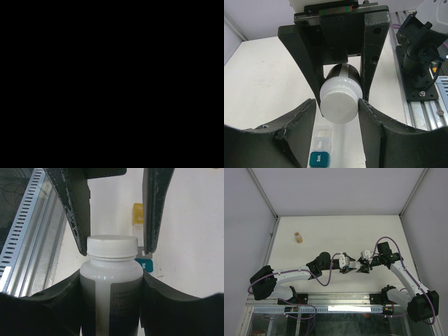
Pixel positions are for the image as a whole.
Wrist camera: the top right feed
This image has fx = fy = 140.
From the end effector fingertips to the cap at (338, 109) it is 1.0 cm.
